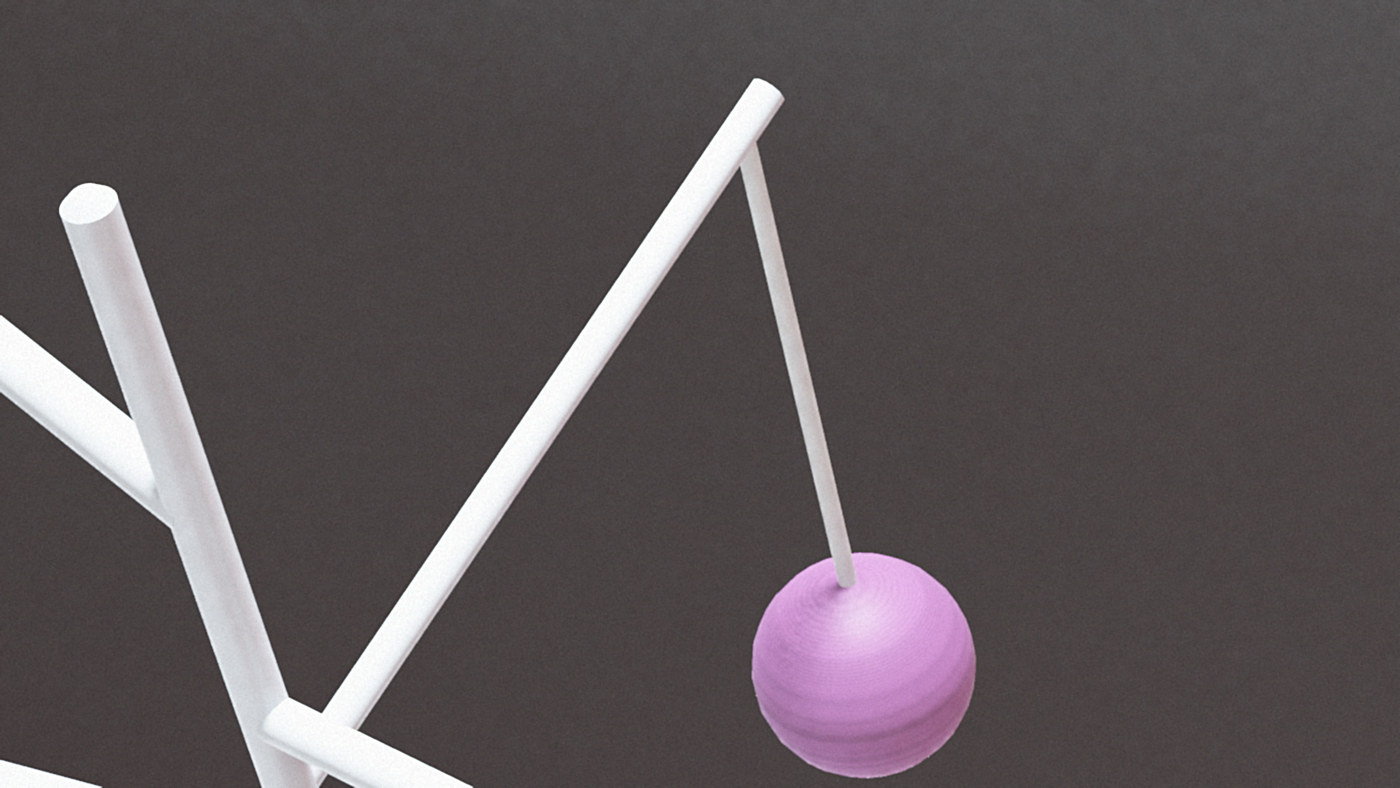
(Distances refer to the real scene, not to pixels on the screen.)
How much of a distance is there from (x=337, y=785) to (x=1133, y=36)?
0.535 m

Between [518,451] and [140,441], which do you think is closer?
[140,441]

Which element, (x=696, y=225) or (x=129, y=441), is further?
(x=696, y=225)

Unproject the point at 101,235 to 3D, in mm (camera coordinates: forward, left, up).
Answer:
(748, 90, 24)

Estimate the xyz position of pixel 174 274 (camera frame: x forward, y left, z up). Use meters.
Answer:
(1.562, 0.166, 0.038)

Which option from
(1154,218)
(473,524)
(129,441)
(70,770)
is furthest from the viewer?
(70,770)

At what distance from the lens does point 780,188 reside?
4.589 feet

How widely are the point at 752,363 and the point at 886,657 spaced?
53.2cm

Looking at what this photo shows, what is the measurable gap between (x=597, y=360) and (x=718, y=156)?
0.042 meters

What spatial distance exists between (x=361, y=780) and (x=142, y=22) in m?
0.715

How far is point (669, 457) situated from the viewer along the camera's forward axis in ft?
4.935

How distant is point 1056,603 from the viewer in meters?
1.463

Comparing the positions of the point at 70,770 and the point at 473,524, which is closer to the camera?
the point at 473,524

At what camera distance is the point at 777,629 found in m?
0.937

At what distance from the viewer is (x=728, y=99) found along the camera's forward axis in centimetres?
138.4

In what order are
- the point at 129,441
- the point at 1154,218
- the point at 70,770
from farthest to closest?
the point at 70,770 > the point at 1154,218 > the point at 129,441

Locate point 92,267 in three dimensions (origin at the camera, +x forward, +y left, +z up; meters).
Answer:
(0.752, 0.092, 0.019)

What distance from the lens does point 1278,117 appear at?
50.73 inches

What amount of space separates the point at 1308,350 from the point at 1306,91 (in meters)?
0.092

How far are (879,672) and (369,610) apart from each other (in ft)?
2.368

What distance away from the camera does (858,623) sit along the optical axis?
36.57 inches

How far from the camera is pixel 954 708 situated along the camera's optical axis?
0.938 m

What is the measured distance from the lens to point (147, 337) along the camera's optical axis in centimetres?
76.2
